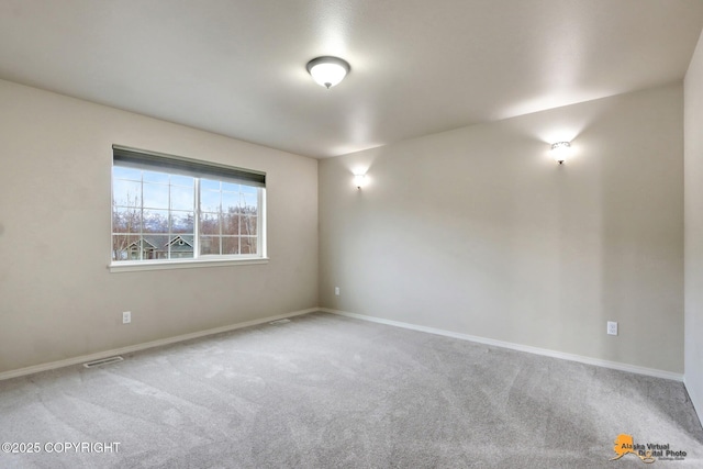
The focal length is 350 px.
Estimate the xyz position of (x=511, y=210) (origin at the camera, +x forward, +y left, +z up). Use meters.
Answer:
(3.78, -1.75, 0.26)

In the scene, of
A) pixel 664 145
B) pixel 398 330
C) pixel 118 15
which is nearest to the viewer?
pixel 118 15

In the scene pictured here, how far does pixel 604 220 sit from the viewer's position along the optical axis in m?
3.22

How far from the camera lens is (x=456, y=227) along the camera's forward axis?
4.18m

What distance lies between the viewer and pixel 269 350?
11.8 feet

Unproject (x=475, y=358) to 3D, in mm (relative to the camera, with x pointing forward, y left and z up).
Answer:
(3381, -1210, -1216)

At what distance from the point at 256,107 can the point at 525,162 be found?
2.87 meters

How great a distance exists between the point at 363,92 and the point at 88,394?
3.28m

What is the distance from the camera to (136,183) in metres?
3.80

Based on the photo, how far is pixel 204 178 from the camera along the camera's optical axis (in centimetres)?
430

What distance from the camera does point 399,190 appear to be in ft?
15.5

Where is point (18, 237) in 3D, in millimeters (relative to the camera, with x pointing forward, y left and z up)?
(2965, 2863, -28)

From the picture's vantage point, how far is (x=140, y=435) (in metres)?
2.05

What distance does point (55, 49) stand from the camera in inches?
96.1

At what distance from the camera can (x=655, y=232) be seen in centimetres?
299

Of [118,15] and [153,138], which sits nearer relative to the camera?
[118,15]

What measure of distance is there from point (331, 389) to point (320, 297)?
3.04m

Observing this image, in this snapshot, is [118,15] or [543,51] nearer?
[118,15]

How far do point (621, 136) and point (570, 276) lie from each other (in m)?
1.36

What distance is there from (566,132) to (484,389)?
2577mm

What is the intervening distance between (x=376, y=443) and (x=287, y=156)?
420 cm

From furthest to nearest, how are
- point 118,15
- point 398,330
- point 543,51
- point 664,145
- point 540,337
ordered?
1. point 398,330
2. point 540,337
3. point 664,145
4. point 543,51
5. point 118,15

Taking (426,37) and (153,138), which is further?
(153,138)
